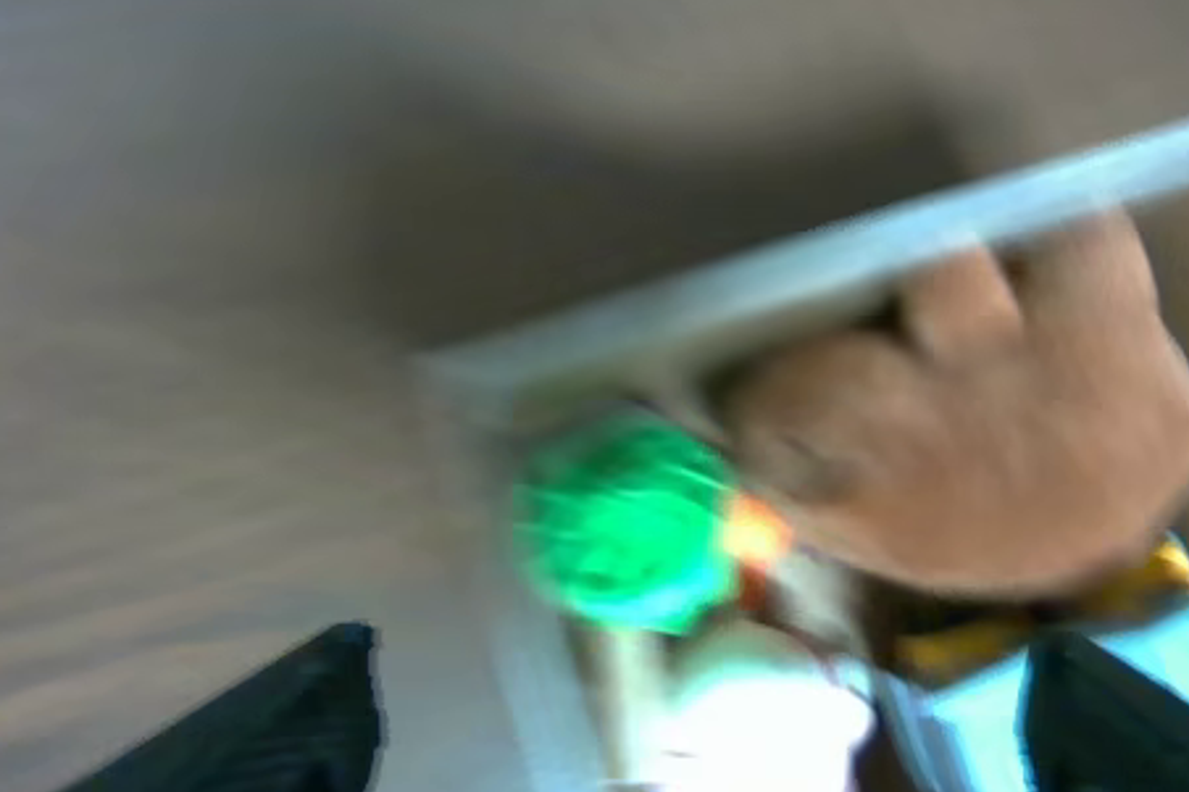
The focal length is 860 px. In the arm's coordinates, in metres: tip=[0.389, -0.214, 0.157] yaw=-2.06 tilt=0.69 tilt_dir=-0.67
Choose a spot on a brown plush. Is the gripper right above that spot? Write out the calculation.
Brown plush: pixel (971, 445)
Where the gripper would land: (613, 618)
Gap right in the picture ≈ 0.082 m
Gap up in the picture ≈ 0.040 m
Picture right, in the arm's axes = (cos(yaw), sin(yaw)) = (cos(-2.06), sin(-2.06)) = (-0.470, -0.883)
Picture up, in the arm's axes = (-sin(yaw), cos(yaw)) = (0.883, -0.470)
Move = gap right × picture right + gap up × picture up = 0.082 × (-0.470, -0.883) + 0.040 × (0.883, -0.470) = (-0.003, -0.091) m
New position = tip + move = (0.389, -0.214) + (-0.003, -0.091) = (0.386, -0.305) m
Distance to move = √((-0.003)² + (-0.091)²) = 0.091 m
Lined up (within 0.02 m)? 0.091 ≥ 0.02, so no
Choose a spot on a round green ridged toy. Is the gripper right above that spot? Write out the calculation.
Round green ridged toy: pixel (624, 490)
Where the gripper would land: (613, 618)
Gap right in the picture ≈ 0.001 m
Gap up in the picture ≈ 0.029 m
Picture right, in the arm's axes = (cos(yaw), sin(yaw)) = (cos(-2.06), sin(-2.06)) = (-0.470, -0.883)
Picture up, in the arm's axes = (-sin(yaw), cos(yaw)) = (0.883, -0.470)
Move = gap right × picture right + gap up × picture up = 0.001 × (-0.470, -0.883) + 0.029 × (0.883, -0.470) = (0.025, -0.015) m
New position = tip + move = (0.389, -0.214) + (0.025, -0.015) = (0.414, -0.229) m
Distance to move = √(0.025² + (-0.015)²) = 0.029 m
Lined up (within 0.02 m)? 0.029 ≥ 0.02, so no
